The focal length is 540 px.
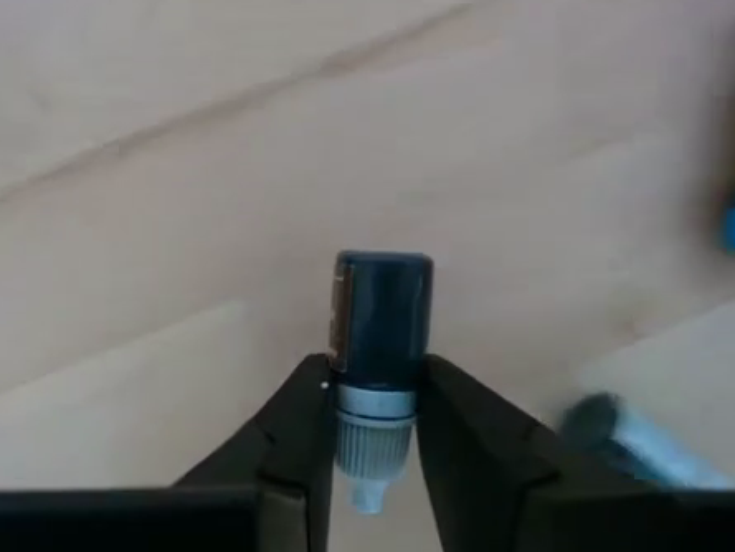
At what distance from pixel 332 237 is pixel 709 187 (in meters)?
0.095

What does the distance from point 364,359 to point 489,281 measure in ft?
0.169

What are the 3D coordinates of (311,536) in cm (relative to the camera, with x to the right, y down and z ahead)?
(-0.7, 3.1, 6.2)

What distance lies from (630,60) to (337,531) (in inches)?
5.41

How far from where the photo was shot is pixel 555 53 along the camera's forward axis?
0.456 feet

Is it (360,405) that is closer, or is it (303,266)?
(360,405)

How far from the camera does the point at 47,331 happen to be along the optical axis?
4.88 inches

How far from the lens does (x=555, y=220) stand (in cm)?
13.6

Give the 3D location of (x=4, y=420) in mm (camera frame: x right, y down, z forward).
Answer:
(-88, 35, 122)

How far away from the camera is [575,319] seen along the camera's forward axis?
0.135 m

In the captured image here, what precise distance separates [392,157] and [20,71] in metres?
0.097

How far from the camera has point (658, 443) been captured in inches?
5.03

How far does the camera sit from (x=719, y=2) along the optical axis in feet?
0.471

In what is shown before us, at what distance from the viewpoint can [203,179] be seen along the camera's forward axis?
0.130 metres

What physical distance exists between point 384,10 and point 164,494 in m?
0.131

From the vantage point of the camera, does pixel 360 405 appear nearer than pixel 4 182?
Yes

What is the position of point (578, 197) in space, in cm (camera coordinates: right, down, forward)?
(5.2, -1.9, 13.7)

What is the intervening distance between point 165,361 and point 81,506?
0.319 ft

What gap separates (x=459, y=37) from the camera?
0.450ft

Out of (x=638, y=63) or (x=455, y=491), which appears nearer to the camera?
(x=455, y=491)

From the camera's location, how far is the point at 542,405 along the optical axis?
13.3 centimetres
